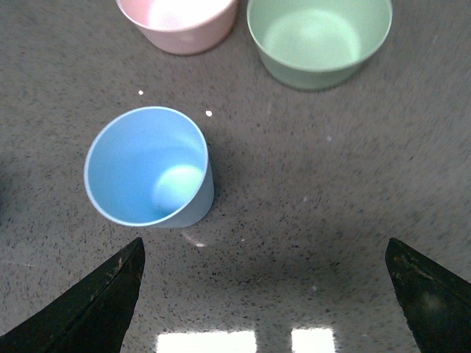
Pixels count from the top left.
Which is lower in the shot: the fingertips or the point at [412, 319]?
the point at [412, 319]

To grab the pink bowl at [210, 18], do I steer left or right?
left

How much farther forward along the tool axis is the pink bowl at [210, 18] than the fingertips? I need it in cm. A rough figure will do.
22

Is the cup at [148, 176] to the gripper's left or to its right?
left

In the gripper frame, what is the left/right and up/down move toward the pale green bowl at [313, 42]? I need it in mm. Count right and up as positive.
(67, 44)

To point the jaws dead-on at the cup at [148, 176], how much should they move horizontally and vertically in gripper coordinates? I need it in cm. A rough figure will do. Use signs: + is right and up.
(-8, -5)

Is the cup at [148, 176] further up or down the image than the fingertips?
up

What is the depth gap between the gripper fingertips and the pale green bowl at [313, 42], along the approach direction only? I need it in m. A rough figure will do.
0.24

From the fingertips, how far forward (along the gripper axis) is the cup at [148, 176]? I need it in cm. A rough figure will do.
13

